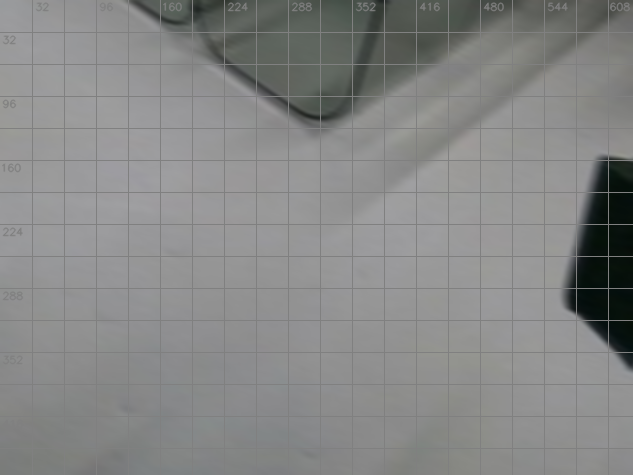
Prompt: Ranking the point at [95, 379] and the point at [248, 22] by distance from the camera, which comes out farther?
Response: The point at [248, 22].

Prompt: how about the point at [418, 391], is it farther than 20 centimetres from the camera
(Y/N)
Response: N.

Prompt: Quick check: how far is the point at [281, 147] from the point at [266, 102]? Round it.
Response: About 2 centimetres.

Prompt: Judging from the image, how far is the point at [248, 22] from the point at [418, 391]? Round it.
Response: About 11 centimetres.

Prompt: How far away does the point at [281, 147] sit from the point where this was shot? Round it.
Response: About 19 centimetres.

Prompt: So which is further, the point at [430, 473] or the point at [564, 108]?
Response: The point at [564, 108].

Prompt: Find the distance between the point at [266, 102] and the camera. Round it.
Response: About 20 centimetres.

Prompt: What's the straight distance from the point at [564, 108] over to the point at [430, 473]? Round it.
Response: About 14 centimetres.

